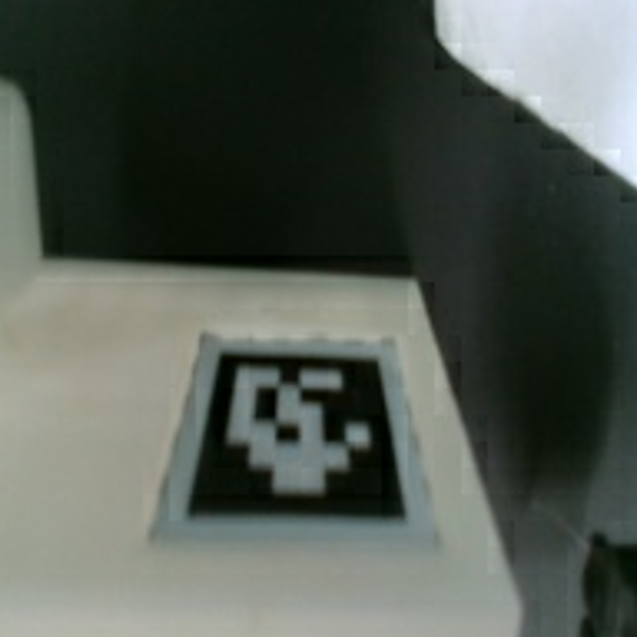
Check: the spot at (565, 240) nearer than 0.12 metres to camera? yes
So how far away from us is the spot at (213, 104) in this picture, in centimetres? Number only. 7.7
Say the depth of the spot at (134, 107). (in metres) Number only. 0.077
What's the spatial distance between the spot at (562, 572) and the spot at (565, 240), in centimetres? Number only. 3.7
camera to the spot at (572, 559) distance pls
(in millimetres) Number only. 96
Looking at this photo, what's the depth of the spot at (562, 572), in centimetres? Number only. 9.7
